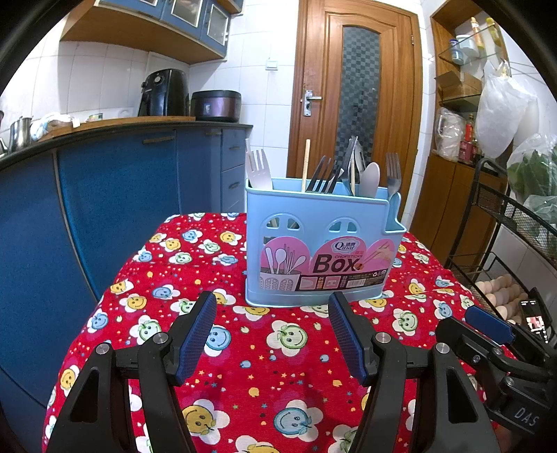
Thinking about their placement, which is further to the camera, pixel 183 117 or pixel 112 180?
pixel 183 117

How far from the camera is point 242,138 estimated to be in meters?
1.262

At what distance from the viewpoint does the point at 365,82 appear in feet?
3.303

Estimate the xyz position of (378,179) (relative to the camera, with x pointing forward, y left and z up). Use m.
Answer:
(0.185, -0.101, 0.057)

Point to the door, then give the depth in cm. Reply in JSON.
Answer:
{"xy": [358, 87], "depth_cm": 103.5}

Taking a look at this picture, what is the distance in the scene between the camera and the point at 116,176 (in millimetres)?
441

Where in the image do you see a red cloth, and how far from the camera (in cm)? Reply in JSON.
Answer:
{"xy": [264, 366], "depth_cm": 16.9}

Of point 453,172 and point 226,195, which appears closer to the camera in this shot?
point 453,172

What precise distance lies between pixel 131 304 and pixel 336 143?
1366 millimetres

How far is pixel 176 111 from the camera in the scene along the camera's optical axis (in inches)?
31.51

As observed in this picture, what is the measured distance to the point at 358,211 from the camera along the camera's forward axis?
199 mm

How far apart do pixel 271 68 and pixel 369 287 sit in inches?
57.37

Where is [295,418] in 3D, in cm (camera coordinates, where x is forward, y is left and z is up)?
(12.5, -1.7, -14.1)

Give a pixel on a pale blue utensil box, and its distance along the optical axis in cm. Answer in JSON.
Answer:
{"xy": [322, 244], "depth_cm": 21.0}

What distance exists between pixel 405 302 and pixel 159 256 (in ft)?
1.237

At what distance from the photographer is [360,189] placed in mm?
207

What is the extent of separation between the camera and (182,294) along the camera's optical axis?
0.255 metres

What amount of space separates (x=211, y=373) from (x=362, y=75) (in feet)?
5.083

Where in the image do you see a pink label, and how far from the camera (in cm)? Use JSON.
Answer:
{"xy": [323, 267], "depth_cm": 22.4}

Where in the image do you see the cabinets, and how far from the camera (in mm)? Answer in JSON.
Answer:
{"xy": [115, 195], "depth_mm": 453}

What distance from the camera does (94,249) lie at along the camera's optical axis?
40.7 cm

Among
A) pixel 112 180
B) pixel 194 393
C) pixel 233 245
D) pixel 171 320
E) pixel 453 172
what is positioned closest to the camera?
pixel 194 393
